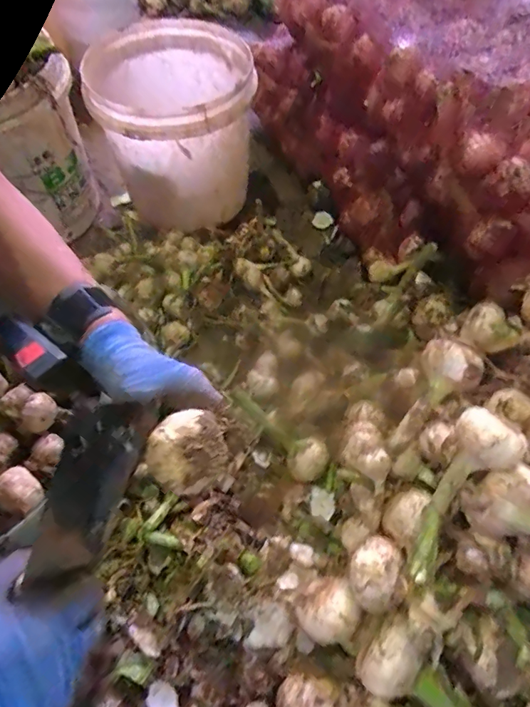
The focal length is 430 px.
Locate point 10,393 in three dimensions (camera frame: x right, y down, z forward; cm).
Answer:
(-30.0, 4.7, 51.1)

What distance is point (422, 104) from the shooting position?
51.1 cm

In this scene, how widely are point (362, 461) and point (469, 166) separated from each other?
0.346 metres

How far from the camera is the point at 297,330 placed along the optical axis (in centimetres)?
63.6

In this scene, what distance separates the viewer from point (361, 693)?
38.1 centimetres

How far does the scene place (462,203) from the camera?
20.56 inches

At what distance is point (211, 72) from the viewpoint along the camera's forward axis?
74.4cm

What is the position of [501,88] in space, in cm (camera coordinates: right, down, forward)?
(25.1, -28.1, 46.0)

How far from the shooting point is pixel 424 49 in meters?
0.522

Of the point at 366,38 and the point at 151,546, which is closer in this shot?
the point at 151,546

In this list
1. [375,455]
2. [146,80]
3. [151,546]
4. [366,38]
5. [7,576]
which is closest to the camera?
[7,576]

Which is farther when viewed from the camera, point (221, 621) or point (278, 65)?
point (278, 65)

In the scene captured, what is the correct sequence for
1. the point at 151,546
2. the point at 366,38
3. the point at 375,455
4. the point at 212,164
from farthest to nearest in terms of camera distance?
the point at 212,164, the point at 366,38, the point at 151,546, the point at 375,455

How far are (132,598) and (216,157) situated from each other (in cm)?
59.5

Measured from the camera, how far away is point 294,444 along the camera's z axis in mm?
510

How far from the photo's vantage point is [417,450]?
1.387 ft

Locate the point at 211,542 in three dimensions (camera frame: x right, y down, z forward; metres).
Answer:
(-0.057, 0.200, 0.460)

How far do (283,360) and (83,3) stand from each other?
3.214ft

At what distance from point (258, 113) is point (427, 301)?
565mm

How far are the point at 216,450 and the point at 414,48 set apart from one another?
53.6 cm

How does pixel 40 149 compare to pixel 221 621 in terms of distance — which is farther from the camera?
pixel 40 149

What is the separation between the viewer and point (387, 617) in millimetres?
387

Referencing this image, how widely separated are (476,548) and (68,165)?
2.376 feet
